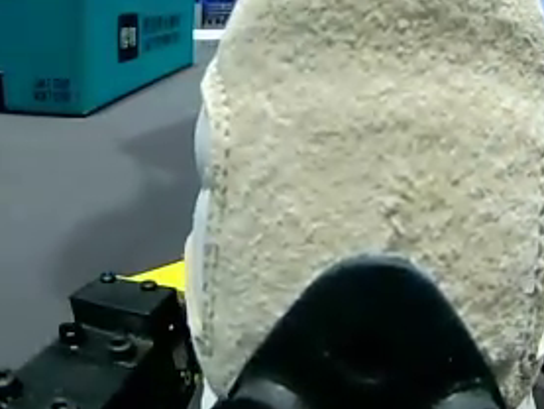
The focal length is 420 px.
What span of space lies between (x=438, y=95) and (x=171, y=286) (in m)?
0.077

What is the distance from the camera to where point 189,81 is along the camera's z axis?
561 millimetres

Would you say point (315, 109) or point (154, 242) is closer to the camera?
point (315, 109)

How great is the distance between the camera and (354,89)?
57mm

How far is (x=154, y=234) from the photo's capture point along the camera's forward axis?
0.206m

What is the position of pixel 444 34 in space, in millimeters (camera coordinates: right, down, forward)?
(25, -24, 53)

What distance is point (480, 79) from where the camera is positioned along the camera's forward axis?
2.09 inches

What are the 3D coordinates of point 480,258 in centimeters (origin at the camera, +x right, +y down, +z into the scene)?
(3.0, 0.9, 5.6)

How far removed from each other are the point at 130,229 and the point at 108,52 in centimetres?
28.8

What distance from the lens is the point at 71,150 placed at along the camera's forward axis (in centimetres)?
31.1

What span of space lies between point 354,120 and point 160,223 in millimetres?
176

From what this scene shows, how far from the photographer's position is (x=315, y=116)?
59 mm

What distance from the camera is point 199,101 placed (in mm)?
460

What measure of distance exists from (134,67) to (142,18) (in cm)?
6.5

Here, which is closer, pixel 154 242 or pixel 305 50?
pixel 305 50

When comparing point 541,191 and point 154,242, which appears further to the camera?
point 154,242

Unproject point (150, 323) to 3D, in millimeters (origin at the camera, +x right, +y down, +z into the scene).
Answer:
(-26, 25, 80)

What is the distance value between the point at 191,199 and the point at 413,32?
0.201m

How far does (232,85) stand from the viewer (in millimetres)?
64

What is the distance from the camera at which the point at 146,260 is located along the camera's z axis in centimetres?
18.6

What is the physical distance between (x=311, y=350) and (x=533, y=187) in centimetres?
4.1
